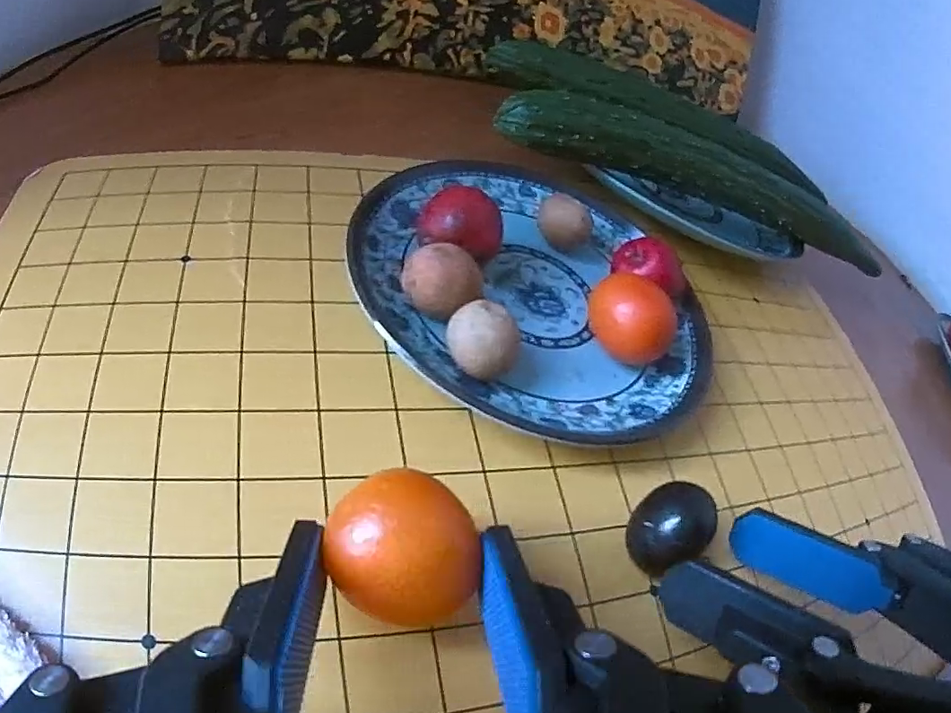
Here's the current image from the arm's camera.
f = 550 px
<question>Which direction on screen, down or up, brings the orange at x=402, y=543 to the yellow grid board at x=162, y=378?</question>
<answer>up</answer>
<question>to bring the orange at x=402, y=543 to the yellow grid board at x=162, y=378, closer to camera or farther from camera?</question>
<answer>farther</answer>
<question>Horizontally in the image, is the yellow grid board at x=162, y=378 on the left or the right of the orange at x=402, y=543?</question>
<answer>left</answer>
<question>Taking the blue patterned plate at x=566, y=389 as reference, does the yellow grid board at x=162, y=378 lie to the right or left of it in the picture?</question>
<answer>left</answer>
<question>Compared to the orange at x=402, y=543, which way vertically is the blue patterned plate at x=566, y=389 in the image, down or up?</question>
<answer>up</answer>
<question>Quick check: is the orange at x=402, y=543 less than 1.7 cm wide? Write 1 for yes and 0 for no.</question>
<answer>0</answer>
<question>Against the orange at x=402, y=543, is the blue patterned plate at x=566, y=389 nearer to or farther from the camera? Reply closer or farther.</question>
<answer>farther</answer>
